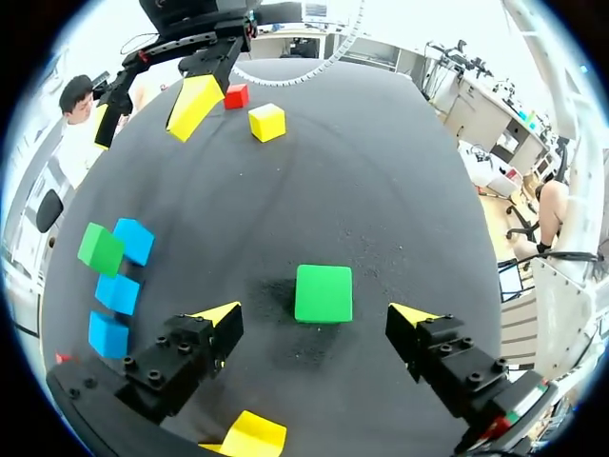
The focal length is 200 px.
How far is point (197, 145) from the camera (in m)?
0.203
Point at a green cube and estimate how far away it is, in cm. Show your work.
Position in the image: (323, 293)
Edge pixels: (295, 294), (352, 294)
Size in pixels = 352 − 295 = 57 px
Physical size ≈ 3.1 cm
Depth = focal length × physical size / size in pixels = 200 × 3.1 / 57 = 10.9 cm
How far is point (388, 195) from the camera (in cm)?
17.6
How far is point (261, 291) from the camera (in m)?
0.131
